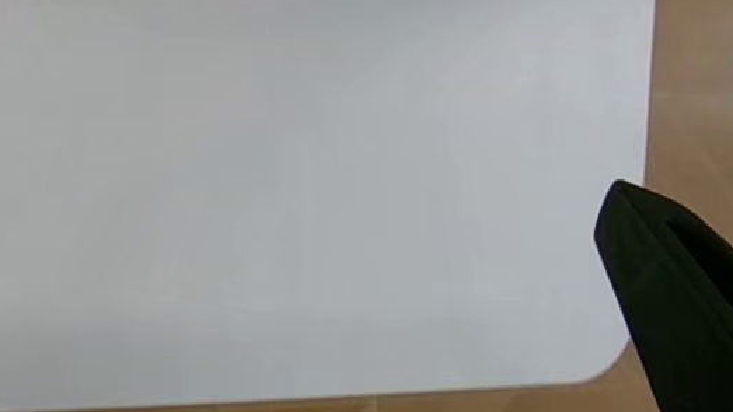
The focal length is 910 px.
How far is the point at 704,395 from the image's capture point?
107mm

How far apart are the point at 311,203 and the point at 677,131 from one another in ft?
3.955

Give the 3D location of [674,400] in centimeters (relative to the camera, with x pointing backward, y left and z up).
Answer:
(-11.3, -3.4, -2.3)

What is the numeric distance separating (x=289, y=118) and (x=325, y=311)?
80 millimetres

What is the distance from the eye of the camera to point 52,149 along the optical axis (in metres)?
0.321

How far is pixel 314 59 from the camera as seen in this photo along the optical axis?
368 millimetres

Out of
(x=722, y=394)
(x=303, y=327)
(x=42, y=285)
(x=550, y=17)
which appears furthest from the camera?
(x=550, y=17)

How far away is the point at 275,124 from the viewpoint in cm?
36.1

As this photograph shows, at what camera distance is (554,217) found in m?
0.420

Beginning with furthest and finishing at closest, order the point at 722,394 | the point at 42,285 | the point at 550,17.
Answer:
1. the point at 550,17
2. the point at 42,285
3. the point at 722,394

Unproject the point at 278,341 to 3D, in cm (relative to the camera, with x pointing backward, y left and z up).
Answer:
(-36.5, 3.6, -5.5)

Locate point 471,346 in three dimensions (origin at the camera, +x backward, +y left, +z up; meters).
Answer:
(-0.405, -0.043, -0.061)

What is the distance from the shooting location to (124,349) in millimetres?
334

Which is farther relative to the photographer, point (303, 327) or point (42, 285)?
point (303, 327)

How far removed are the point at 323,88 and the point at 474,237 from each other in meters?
0.092

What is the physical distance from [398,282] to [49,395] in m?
0.150

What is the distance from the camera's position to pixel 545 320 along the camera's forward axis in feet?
1.378

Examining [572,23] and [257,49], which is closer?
[257,49]

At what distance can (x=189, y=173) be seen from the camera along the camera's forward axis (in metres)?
0.345

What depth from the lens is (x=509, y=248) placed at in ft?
1.348

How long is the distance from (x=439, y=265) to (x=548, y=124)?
79mm

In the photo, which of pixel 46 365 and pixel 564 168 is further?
pixel 564 168

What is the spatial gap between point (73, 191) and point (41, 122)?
28 millimetres
